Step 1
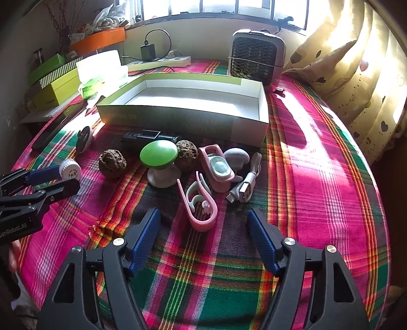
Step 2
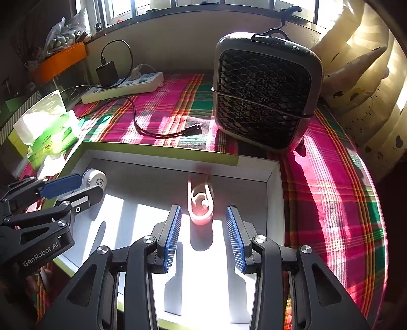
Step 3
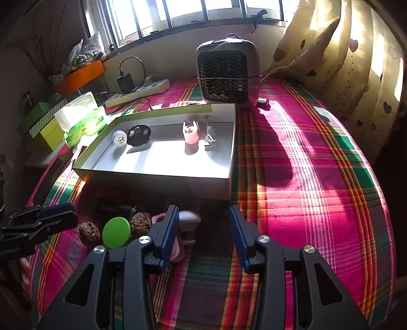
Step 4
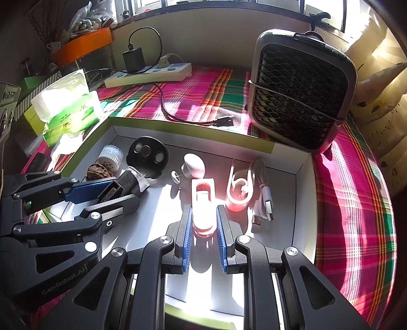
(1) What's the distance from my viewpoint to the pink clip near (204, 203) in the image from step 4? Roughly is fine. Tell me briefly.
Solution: The depth is 0.11 m.
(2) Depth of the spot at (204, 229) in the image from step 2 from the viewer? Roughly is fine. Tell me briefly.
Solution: The camera is 0.13 m from the spot at (204, 229) in the image from step 2.
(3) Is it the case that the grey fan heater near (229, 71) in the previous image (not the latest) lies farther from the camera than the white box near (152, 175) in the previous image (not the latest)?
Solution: Yes.
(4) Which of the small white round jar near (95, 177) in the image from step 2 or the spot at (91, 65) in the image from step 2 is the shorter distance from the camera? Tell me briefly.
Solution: The small white round jar near (95, 177) in the image from step 2, it seems.
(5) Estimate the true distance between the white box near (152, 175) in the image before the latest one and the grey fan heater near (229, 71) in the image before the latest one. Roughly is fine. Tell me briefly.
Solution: Close to 0.21 m.
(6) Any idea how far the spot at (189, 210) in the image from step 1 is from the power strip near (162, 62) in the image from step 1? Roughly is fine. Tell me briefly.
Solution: Estimated: 0.51 m.
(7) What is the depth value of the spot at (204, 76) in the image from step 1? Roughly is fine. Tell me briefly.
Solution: I'd estimate 0.26 m.
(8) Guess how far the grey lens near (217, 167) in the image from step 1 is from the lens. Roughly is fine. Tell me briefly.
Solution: Around 0.13 m.
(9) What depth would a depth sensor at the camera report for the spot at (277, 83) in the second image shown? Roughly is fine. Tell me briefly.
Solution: Roughly 0.12 m.
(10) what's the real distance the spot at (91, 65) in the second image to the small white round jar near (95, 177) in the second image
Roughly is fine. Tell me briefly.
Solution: Around 0.60 m.
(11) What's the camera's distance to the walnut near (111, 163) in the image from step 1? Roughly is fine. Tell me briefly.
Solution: Looks like 0.13 m.
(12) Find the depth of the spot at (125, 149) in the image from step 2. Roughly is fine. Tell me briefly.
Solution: Close to 0.16 m.
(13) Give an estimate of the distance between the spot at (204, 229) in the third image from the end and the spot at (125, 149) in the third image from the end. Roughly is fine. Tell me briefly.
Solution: It's about 0.12 m.
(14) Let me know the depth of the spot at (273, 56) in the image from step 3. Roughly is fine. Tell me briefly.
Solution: It's 0.37 m away.
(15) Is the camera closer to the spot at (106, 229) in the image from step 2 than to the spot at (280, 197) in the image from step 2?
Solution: No.
